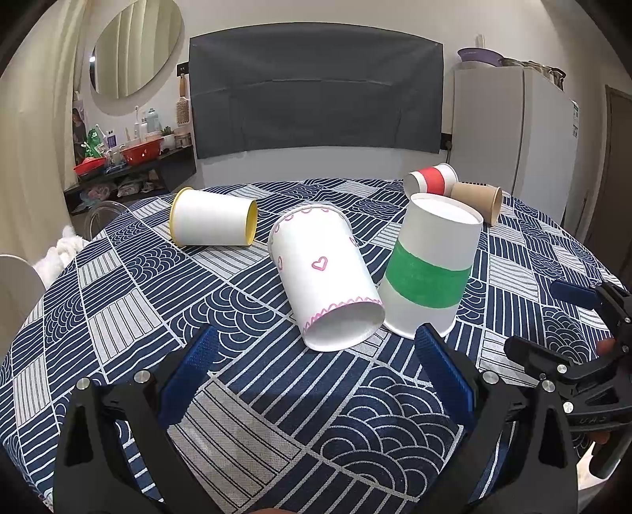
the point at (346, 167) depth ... 41.2 inches
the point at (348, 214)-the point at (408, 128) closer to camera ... The point at (348, 214)
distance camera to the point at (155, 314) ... 7.1 inches
